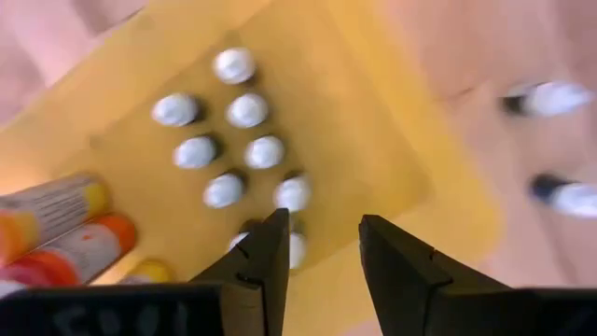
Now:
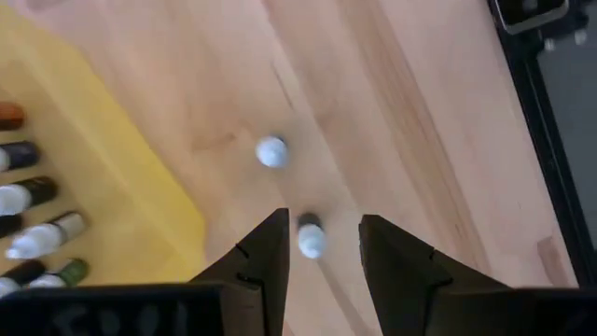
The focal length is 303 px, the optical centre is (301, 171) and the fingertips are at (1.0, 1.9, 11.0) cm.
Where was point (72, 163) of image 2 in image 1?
[300, 120]
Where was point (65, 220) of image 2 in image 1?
[289, 178]
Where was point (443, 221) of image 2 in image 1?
out of view
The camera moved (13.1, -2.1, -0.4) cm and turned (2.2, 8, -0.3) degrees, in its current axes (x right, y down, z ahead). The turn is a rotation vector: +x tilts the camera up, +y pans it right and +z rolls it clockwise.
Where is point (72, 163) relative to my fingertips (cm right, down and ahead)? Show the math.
Match in image 1: (300, 120)
Lens distortion: small
Without the rotation = (300, 120) rotated by (-2.2, -8, 0.3) degrees = (258, 131)
Shift in x = 258 - 72 = 186 px
Pixels from centre = 258 - 301 = -43 px
Depth = (focal length * move right - pixels from centre * move ahead) / shift = (303 * 13.1 - (-43) * (-0.4)) / 186 = (3969.3 - 17.2) / 186 = 3952.1 / 186 = 21.2 cm
Right of the camera ~ -16.2 cm
Down from the camera ~ -0.5 cm
From the fingertips = (right, down, depth) - fingertips = (-16.2, -0.5, 21.2) - (1.0, 1.9, 11.0) = (-17.2, -2.4, 10.2) cm
Between the fingers? no
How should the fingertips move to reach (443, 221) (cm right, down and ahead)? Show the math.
Match in image 1: out of view, so can't triangulate
Estimated depth ~ 23.5 cm
Right of the camera = (x - centre x) * depth / focal length = (443 - 301) * 23.5 / 303 = 11.0 cm
Down from the camera = (y - centre y) * depth / focal length = (221 - 171) * 23.5 / 303 = 3.9 cm
From the fingertips = (right, down, depth) - fingertips = (11.0, 3.9, 23.5) - (1.0, 1.9, 11.0) = (10.0, 2.0, 12.5) cm
Between the fingers? no
